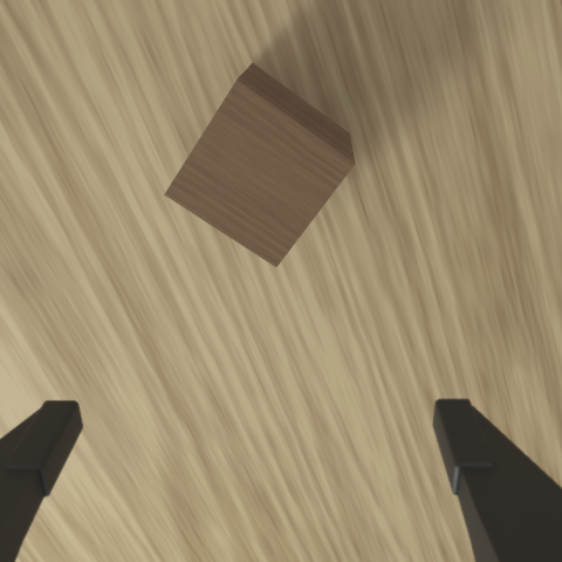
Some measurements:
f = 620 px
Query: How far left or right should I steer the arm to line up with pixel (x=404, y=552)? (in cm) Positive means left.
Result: -6.2
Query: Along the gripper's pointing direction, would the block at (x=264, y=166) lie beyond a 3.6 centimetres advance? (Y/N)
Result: Y
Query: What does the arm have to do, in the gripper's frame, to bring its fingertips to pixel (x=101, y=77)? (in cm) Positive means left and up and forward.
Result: (6.4, 4.9, 13.2)
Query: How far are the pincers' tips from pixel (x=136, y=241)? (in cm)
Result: 14.5
